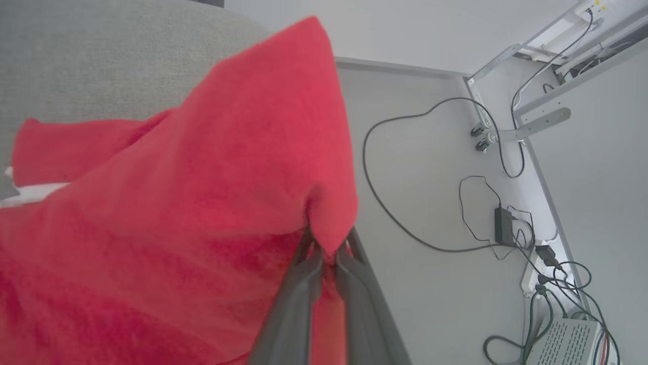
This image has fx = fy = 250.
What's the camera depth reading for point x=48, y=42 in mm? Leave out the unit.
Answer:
192
